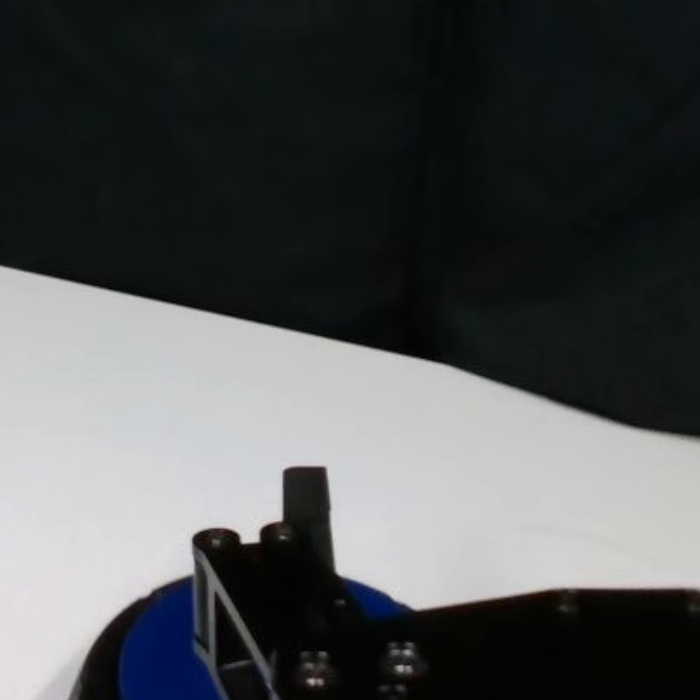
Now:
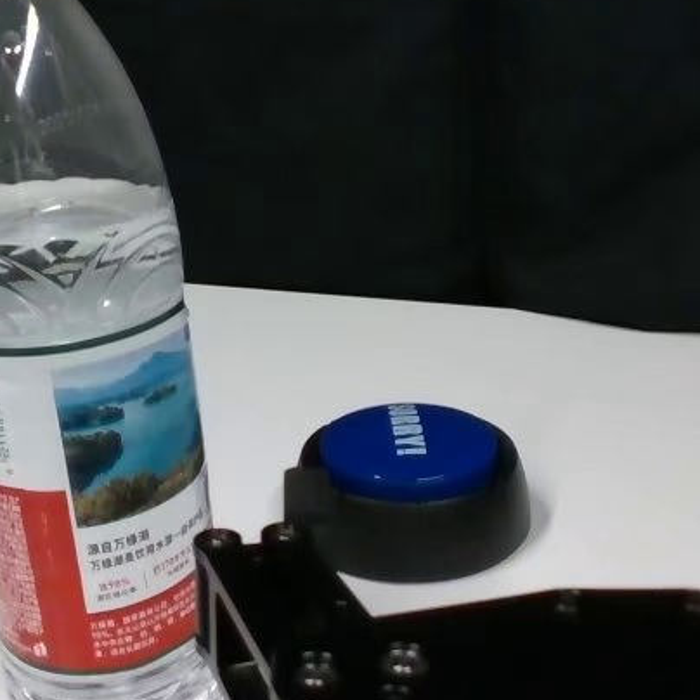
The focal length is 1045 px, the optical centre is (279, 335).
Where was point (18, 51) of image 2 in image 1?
out of view
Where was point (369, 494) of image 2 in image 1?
out of view
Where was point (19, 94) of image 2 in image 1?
out of view
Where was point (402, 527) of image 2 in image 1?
out of view
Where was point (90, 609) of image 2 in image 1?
out of view
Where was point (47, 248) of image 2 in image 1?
out of view
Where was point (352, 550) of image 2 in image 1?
out of view
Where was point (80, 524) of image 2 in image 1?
out of view
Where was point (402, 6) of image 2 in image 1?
out of view
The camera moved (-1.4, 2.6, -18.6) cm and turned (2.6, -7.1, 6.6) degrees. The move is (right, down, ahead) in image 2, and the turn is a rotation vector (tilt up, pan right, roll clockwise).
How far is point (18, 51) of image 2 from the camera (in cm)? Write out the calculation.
In image 1: out of view, so can't triangulate
Depth ≈ 22.4 cm
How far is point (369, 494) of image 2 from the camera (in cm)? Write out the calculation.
In image 1: out of view, so can't triangulate
Depth ≈ 35.5 cm
